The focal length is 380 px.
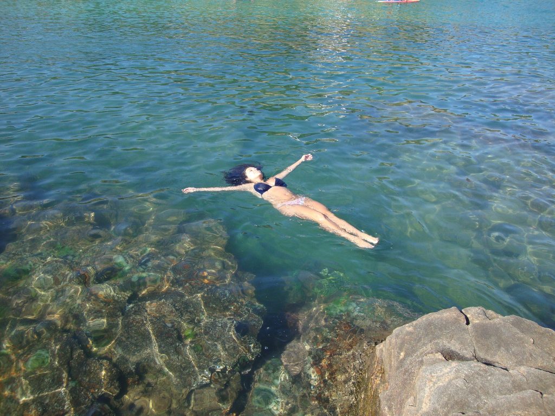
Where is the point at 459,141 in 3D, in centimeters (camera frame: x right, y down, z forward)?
(496, -182, 1041)

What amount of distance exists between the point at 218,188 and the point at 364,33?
2143 cm

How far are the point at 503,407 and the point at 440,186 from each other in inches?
244

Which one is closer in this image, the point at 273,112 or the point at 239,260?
the point at 239,260

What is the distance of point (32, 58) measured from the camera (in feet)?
56.5

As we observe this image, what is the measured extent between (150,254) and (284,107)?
7.88 meters

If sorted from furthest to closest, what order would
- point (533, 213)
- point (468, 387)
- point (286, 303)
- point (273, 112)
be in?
point (273, 112), point (533, 213), point (286, 303), point (468, 387)

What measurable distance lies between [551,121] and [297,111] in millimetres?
7662

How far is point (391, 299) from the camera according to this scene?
5586mm

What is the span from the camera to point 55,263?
6238 millimetres

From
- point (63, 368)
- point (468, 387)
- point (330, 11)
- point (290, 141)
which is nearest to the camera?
point (468, 387)

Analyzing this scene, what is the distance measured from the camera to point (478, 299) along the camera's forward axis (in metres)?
5.63

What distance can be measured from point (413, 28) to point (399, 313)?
26.5 metres

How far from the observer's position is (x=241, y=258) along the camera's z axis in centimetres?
658

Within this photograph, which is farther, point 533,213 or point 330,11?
point 330,11

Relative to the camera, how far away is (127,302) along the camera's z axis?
18.4 feet

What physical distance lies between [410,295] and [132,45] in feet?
66.0

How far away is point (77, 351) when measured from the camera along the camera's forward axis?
4793 mm

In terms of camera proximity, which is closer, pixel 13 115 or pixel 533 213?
pixel 533 213

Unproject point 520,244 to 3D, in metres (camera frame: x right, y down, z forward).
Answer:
(4.21, 0.63, 6.64)

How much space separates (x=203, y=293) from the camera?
19.0 feet

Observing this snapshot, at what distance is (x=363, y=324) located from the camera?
5.02 m

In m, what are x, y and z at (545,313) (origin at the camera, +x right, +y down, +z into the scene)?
(3.74, 1.47, 5.34)
